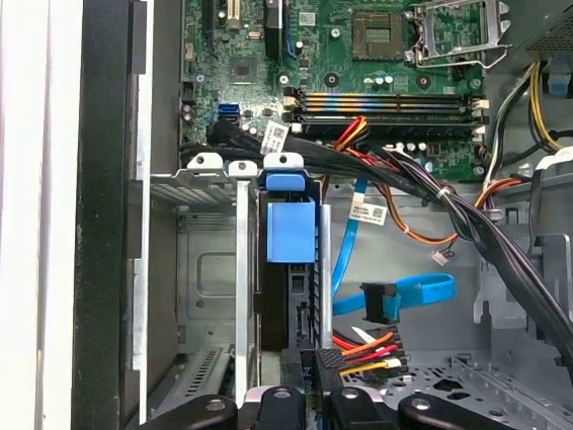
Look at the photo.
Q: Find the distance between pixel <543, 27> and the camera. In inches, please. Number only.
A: 10.6
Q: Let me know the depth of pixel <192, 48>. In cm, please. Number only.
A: 31.8
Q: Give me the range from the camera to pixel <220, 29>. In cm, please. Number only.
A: 32.1
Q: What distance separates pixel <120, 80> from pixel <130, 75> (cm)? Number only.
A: 0.5
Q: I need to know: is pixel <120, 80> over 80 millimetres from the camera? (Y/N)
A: Y
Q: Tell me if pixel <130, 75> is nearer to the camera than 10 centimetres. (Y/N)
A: N
